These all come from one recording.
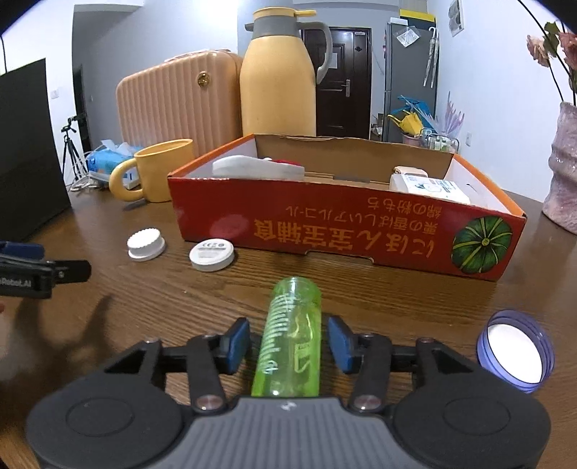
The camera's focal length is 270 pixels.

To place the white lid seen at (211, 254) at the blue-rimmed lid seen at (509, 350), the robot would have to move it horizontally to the right in the image.
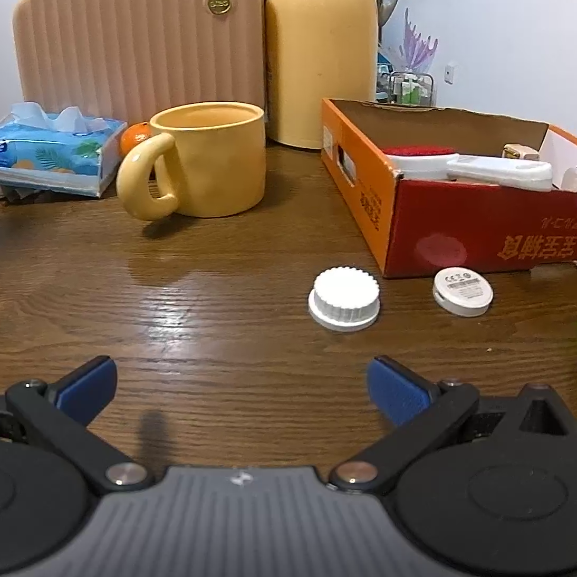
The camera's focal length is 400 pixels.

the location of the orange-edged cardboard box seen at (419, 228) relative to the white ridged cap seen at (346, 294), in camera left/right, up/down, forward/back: 5.0 centimeters to the right, 3.9 centimeters up and 1.0 centimeters forward
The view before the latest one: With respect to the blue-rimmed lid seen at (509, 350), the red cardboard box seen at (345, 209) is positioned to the left in the frame.
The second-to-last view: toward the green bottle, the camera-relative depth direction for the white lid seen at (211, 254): closer
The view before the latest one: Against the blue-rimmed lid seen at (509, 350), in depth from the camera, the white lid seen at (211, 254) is farther.
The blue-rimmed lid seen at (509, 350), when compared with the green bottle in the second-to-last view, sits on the right.
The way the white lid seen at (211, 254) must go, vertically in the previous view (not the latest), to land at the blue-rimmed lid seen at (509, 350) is down.
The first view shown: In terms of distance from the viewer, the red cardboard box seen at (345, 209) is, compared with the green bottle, farther.
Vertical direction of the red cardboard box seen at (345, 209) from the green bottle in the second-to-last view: up
